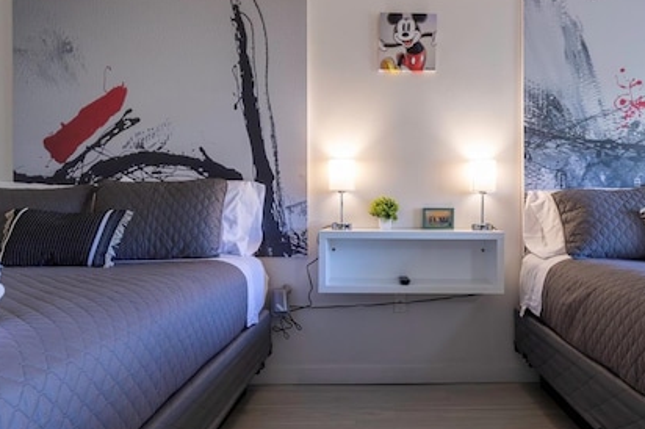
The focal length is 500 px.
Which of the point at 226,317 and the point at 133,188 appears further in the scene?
the point at 133,188

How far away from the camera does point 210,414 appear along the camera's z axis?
1793 millimetres

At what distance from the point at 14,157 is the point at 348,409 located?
2233 mm

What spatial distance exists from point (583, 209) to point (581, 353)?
77cm

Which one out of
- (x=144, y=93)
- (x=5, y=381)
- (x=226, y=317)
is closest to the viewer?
(x=5, y=381)

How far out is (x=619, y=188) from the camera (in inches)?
99.0

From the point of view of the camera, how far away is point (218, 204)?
2487mm

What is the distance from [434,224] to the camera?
272cm

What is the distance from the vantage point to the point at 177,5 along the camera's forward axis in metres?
2.85

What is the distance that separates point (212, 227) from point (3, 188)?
1.04 m

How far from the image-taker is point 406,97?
9.05 feet

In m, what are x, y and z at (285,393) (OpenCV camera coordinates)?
(-0.18, 0.91, 2.60)

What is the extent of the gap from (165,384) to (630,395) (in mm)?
1351

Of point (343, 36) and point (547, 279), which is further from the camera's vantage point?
point (343, 36)

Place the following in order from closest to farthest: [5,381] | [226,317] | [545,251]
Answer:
[5,381], [226,317], [545,251]

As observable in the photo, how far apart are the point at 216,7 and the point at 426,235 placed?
169 cm

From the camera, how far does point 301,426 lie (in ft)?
7.13

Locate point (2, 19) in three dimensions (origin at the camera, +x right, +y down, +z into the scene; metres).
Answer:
(-1.75, -1.08, 2.99)

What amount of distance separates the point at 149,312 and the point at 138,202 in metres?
1.13

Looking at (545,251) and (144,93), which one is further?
(144,93)

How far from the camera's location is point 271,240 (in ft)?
9.19

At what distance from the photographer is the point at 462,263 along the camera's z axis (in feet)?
9.01

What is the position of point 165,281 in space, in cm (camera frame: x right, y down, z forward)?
(-51, 22, 174)
